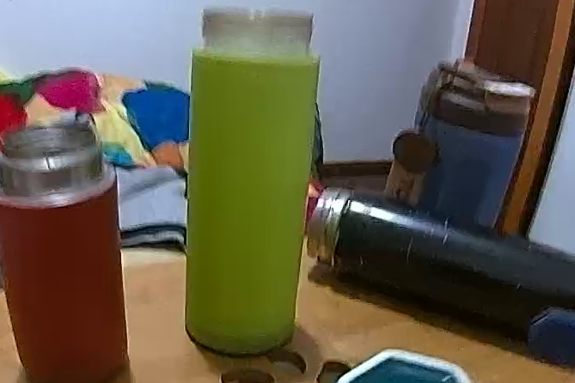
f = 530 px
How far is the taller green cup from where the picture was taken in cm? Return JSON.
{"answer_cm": 22.2}
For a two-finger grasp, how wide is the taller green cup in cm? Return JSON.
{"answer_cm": 5.9}
